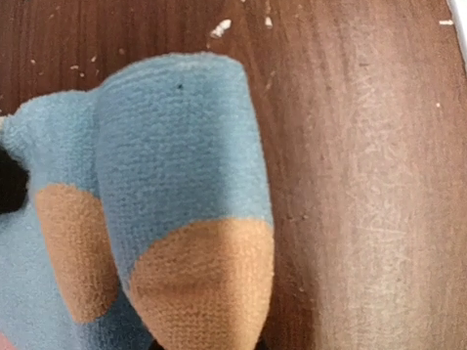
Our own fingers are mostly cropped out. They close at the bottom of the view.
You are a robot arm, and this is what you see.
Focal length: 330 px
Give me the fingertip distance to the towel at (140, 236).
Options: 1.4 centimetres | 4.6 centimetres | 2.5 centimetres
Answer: 4.6 centimetres
